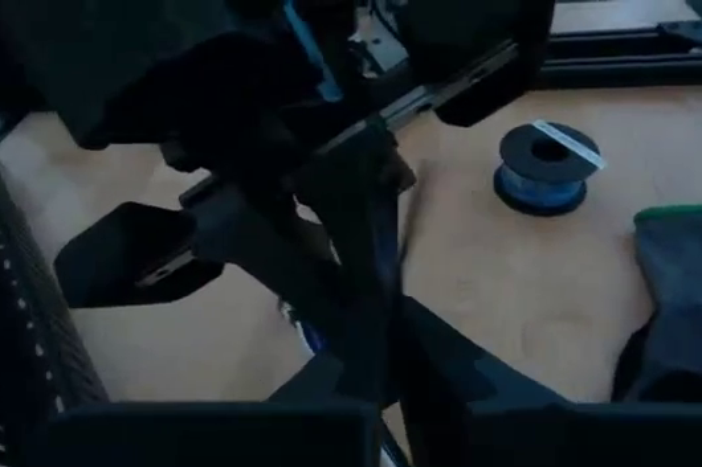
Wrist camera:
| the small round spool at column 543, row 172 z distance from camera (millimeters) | 293 |
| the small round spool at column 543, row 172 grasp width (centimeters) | 7 |
